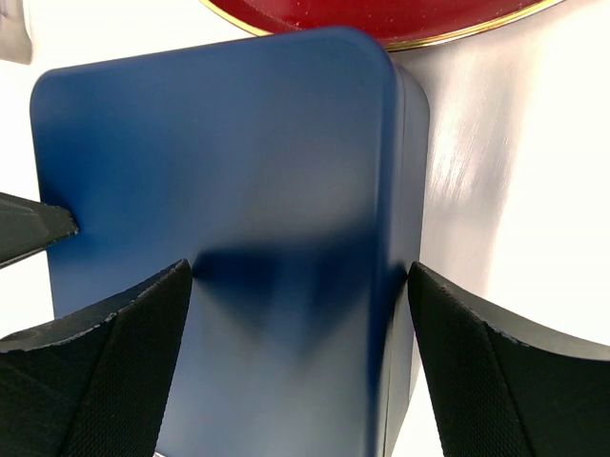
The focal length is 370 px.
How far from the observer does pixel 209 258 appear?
0.147 m

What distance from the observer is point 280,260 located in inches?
5.23

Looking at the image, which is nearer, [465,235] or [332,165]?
[332,165]

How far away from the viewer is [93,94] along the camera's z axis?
16.2 centimetres

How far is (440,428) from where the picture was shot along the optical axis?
117 millimetres

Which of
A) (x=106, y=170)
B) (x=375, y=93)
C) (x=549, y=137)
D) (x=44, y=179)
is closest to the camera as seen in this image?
(x=375, y=93)

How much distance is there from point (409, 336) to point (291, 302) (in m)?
0.060

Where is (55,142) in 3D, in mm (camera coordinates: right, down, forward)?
(-121, -41, 178)

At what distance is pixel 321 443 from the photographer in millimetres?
137

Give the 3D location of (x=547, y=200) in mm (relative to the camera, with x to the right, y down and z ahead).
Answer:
(93, -11, 142)

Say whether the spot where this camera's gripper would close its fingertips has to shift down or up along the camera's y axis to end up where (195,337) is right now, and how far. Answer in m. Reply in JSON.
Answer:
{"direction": "down", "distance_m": 0.028}

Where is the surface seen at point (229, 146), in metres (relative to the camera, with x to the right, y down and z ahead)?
(-0.028, -0.030, 0.135)

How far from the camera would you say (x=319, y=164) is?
0.121m

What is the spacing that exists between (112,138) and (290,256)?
0.317 feet

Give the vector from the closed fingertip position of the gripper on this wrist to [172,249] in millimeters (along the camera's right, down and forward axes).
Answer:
(-52, -9, 5)

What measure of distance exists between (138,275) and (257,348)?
0.216 ft

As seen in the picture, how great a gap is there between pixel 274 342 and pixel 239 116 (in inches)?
3.27

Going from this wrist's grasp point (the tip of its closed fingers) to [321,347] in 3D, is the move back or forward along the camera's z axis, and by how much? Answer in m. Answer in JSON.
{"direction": "back", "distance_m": 0.019}

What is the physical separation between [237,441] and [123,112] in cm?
14.6

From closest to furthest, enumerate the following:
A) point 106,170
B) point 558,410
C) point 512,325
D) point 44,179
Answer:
point 558,410 → point 512,325 → point 106,170 → point 44,179

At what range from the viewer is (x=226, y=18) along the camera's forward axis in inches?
6.95

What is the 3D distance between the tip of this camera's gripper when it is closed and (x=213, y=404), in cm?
6.8

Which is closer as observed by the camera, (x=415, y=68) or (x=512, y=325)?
(x=512, y=325)

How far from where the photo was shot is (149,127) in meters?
0.151

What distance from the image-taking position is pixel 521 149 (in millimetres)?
143

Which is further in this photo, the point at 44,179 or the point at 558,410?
the point at 44,179

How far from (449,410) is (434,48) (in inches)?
5.26
